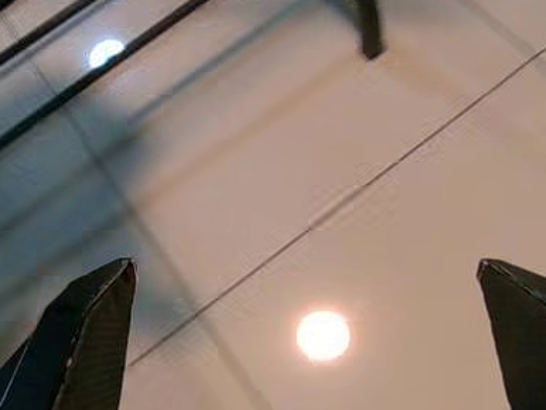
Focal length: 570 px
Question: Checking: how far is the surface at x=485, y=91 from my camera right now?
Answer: approx. 862 millimeters

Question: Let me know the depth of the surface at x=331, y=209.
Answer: approx. 823 millimeters

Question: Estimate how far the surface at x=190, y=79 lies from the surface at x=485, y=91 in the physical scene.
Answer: approx. 465 millimeters

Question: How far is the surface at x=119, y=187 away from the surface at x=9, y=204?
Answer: approx. 185 millimeters

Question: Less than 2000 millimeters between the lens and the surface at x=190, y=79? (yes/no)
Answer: yes

